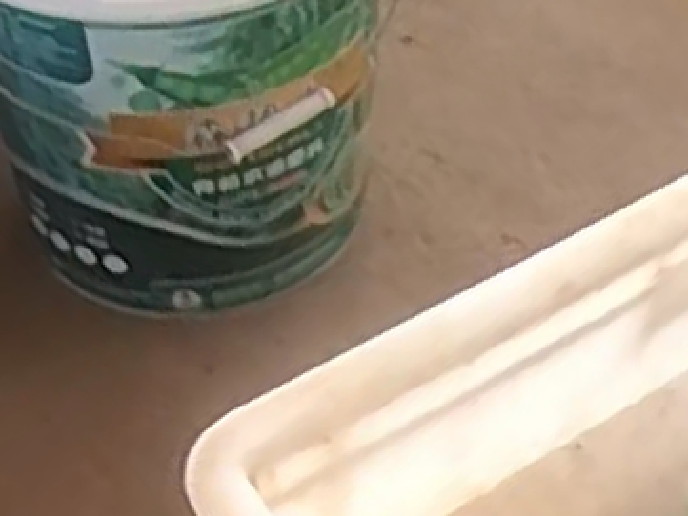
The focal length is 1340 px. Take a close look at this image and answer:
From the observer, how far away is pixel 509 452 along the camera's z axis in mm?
422

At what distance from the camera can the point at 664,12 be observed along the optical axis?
3.961 ft

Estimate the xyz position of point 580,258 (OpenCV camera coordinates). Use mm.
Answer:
(69, 0, 387)

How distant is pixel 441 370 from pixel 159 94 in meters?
0.483

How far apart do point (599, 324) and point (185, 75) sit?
0.459 metres

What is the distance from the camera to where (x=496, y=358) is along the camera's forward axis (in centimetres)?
38.1

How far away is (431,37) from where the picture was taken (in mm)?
1241

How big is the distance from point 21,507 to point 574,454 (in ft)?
1.795

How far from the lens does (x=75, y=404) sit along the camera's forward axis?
3.069ft

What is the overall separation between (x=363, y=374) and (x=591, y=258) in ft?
0.257

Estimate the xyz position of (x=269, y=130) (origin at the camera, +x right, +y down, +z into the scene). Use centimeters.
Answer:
(-4.8, -8.3, 86.3)

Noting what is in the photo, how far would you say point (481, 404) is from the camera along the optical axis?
1.290 feet

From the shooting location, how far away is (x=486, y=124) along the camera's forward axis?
110.8 centimetres

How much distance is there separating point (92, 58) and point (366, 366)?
47.8cm

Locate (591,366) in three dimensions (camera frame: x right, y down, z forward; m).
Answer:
(0.078, 0.034, 0.419)

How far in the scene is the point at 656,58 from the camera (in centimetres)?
114.6

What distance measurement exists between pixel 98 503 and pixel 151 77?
10.97 inches

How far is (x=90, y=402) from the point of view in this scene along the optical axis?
36.71 inches
